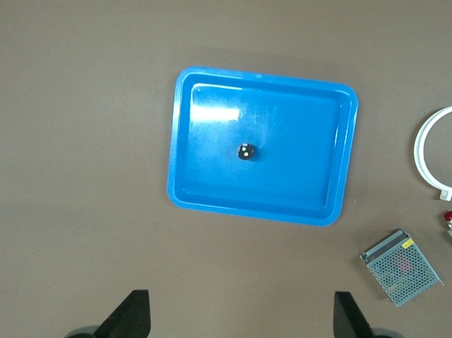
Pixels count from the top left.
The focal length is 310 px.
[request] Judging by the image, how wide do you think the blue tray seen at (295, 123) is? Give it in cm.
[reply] 32.7 centimetres
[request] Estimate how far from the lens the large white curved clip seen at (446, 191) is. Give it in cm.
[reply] 59.0 centimetres
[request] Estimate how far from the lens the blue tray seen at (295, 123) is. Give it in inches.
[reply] 23.6 inches
